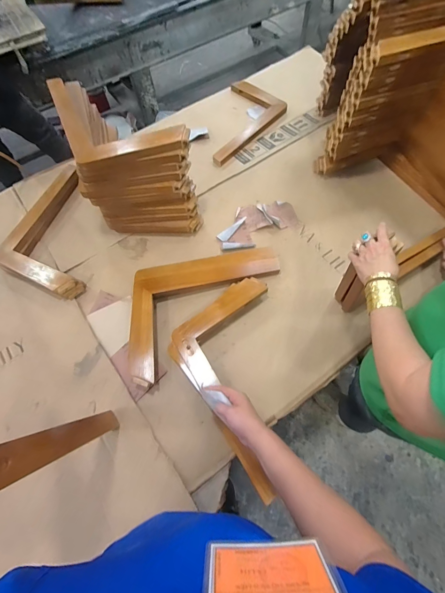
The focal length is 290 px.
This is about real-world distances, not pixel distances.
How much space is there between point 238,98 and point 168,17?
0.840 m

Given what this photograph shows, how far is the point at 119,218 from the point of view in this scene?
0.951 m

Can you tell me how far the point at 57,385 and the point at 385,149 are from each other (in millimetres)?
1376

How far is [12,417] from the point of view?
0.783 m

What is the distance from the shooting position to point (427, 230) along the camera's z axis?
969 millimetres

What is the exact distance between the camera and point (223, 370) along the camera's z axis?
79.8cm

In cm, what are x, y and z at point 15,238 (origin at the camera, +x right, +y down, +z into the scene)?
(-70.5, -19.8, 99.5)

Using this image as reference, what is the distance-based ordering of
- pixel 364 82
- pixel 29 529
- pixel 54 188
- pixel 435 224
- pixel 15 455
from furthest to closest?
pixel 54 188 → pixel 435 224 → pixel 364 82 → pixel 29 529 → pixel 15 455

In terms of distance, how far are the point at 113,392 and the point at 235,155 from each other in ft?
3.162

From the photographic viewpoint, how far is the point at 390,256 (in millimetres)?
559

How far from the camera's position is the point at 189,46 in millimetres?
1829

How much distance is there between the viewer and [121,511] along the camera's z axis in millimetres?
656

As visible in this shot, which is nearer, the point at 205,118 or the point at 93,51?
the point at 205,118

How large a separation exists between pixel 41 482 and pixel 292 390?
0.659 meters

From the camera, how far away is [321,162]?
1.068 metres

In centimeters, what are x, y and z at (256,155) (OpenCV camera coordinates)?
(13.3, -55.6, 115.4)

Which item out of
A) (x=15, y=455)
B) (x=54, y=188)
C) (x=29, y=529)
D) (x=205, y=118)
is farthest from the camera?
(x=205, y=118)

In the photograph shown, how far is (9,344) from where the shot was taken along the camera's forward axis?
2.876 feet

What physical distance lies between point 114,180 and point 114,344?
46.2 centimetres

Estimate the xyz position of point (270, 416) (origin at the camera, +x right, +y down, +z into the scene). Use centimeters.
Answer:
(12.2, 30.6, 74.1)

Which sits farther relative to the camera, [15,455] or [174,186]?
[174,186]

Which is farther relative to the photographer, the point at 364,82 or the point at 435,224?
the point at 435,224

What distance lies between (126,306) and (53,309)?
0.237m
